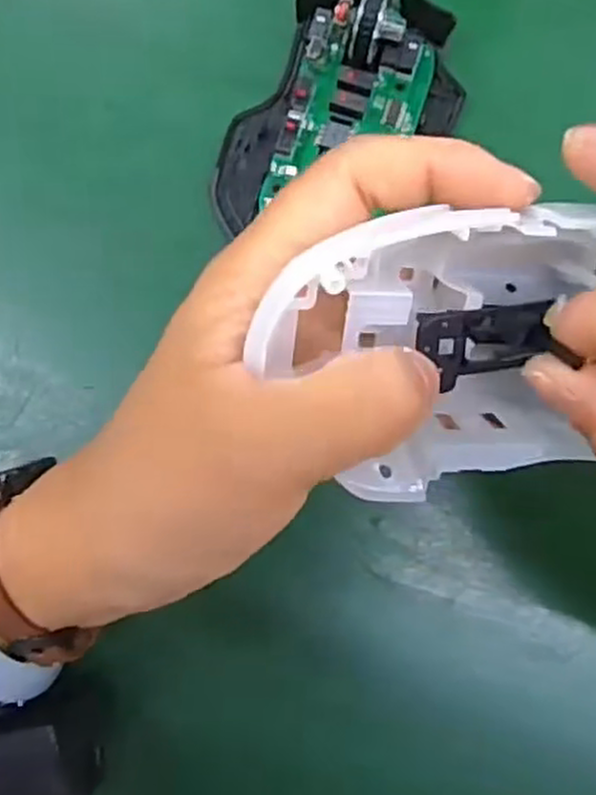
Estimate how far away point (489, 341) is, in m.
0.17
